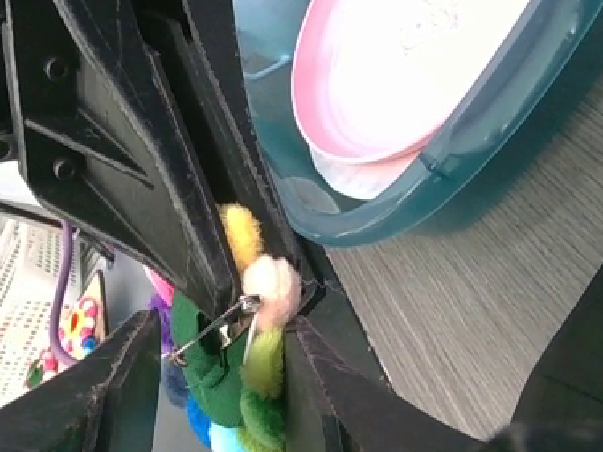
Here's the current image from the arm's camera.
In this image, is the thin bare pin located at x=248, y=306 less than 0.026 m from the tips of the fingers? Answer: Yes
